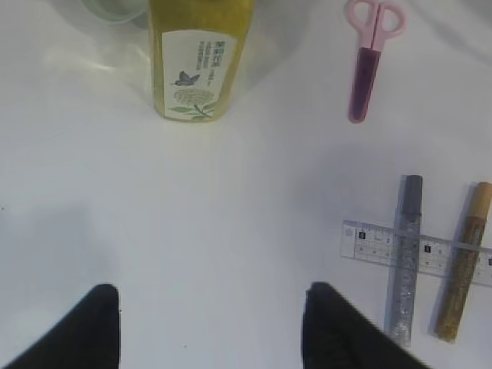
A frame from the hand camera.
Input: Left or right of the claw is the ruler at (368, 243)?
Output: Right.
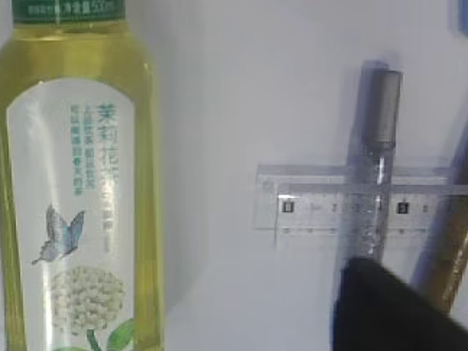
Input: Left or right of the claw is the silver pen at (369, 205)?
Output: Right.
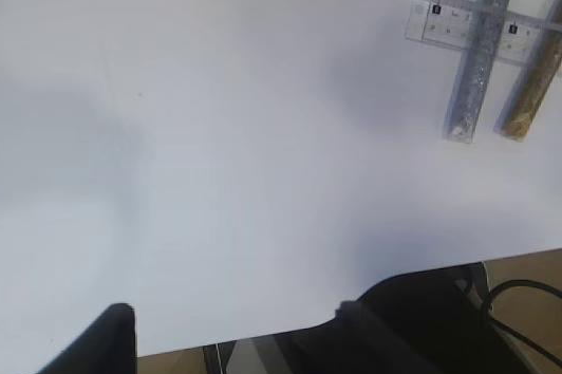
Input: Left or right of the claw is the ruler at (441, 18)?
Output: Right.
